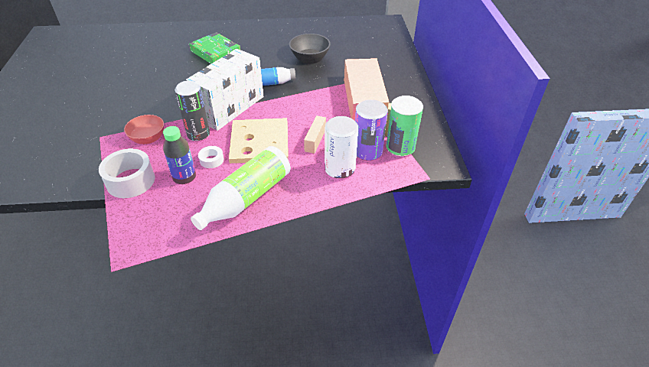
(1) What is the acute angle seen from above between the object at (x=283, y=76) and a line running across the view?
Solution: approx. 11°
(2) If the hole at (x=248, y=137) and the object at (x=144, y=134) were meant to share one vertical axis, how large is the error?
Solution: approx. 24 cm
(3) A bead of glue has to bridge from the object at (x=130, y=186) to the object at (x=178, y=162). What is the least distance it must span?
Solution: approx. 4 cm
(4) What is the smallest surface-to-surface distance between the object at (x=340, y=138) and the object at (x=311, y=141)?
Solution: approx. 4 cm
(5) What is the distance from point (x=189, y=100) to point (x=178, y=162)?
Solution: approx. 15 cm
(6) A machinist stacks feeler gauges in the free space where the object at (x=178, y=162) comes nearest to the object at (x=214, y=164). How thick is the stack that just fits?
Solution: approx. 2 cm
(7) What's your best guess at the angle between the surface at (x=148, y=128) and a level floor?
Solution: approx. 0°
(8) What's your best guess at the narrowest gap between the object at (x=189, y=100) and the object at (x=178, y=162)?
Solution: approx. 9 cm
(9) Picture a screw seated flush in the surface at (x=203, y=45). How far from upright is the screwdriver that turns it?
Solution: approx. 0°
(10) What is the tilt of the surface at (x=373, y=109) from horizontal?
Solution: approx. 0°
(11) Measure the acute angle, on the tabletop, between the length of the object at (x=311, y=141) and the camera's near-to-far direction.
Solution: approx. 16°
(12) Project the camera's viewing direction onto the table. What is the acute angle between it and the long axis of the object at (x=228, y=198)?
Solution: approx. 38°
